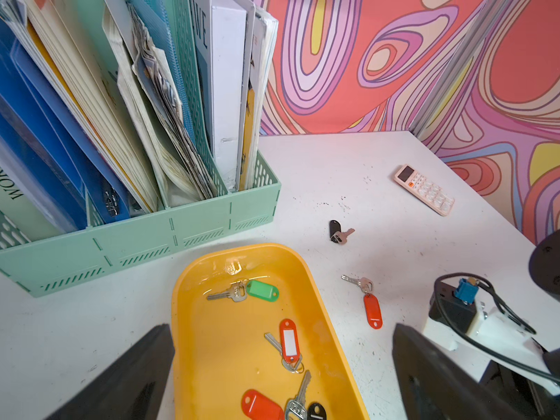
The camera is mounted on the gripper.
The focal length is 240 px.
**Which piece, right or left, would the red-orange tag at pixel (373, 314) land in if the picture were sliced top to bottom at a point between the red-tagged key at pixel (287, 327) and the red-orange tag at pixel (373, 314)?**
Right

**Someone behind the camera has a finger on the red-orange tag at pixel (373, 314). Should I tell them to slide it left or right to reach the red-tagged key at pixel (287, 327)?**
Left

